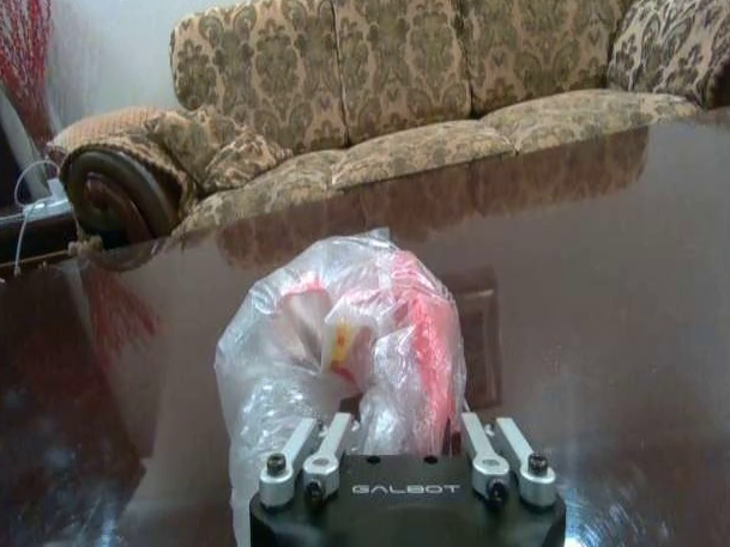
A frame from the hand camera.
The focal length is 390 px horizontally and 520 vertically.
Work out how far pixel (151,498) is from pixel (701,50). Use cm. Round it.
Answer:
150
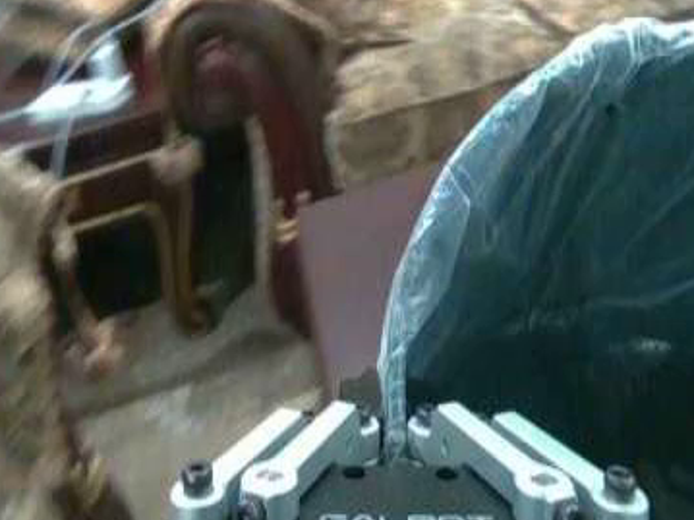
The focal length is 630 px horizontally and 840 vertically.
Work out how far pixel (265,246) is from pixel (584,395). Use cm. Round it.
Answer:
125
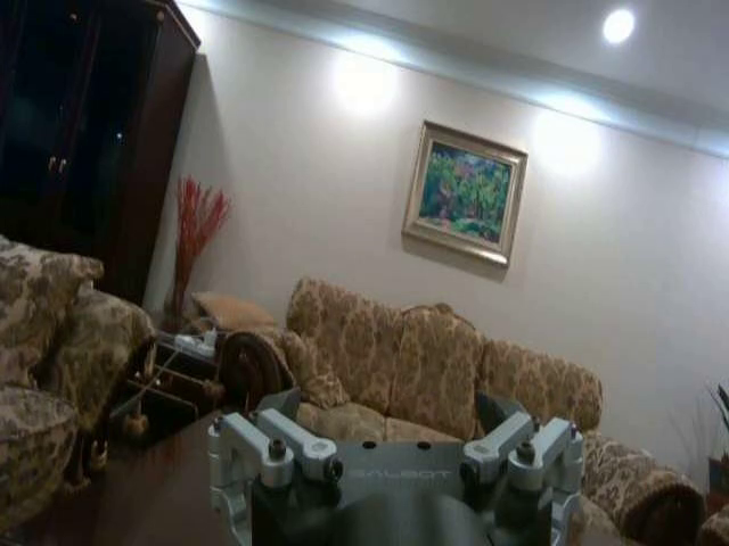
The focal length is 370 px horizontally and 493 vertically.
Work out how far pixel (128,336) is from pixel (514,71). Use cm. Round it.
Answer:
279
